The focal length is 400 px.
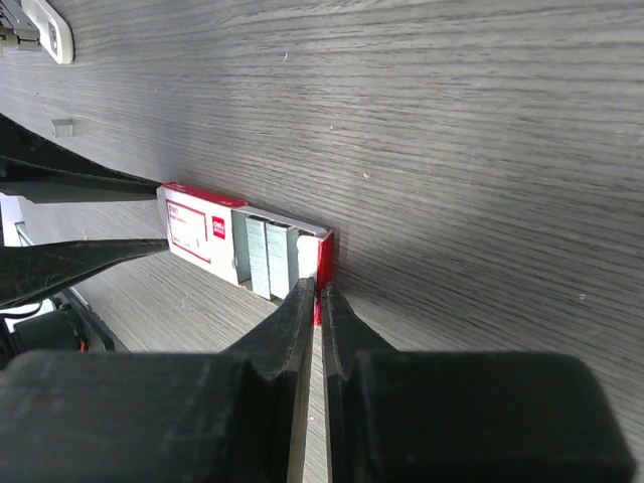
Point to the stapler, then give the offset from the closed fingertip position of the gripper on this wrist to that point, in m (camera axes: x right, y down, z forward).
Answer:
(48, 28), offset (-0.187, -0.165, 0.121)

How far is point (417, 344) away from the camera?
13.5 centimetres

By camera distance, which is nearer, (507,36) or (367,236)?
(507,36)

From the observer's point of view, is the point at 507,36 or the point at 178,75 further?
the point at 178,75

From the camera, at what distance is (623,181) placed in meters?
0.08

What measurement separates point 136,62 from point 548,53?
213 millimetres

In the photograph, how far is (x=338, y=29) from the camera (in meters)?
0.12

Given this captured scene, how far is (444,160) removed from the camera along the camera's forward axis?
0.11 metres

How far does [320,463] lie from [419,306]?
4.65 inches

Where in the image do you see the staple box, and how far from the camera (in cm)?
[206,233], 18.8 cm

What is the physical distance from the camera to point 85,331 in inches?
18.36

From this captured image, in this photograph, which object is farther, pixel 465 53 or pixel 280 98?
pixel 280 98

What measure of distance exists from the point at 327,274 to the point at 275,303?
0.115 feet

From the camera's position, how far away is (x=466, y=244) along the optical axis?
11.3cm

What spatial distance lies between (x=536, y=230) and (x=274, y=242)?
0.309 feet

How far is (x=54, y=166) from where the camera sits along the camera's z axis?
169 mm

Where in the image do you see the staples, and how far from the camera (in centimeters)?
(62, 128), 32.1 centimeters

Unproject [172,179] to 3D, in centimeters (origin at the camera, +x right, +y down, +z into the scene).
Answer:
(-8.7, -3.5, 22.6)

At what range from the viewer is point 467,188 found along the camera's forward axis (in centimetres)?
10.8

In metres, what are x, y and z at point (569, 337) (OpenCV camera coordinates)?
(0.063, 0.025, 0.100)
